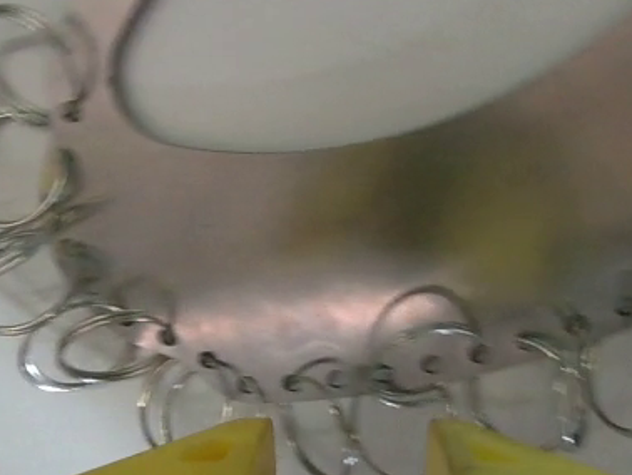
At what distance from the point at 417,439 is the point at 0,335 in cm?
9.4

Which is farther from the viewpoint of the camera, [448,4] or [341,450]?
[341,450]

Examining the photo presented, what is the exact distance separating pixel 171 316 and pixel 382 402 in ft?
0.155

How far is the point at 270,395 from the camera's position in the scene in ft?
0.465

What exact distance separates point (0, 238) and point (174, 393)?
4.9 centimetres

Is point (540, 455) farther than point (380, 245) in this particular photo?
No

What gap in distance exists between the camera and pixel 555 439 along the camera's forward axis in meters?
0.133

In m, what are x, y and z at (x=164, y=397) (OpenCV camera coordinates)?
(-0.033, 0.035, 0.147)

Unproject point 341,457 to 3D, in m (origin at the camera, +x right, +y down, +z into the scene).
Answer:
(0.006, 0.048, 0.144)

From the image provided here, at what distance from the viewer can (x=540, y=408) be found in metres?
0.132

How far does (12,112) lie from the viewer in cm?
13.1

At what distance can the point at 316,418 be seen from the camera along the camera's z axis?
142mm

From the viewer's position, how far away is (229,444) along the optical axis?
0.083 m

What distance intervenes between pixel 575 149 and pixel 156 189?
7.9cm

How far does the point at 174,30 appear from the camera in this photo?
0.120 m

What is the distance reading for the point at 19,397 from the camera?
155mm

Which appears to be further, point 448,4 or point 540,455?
point 448,4
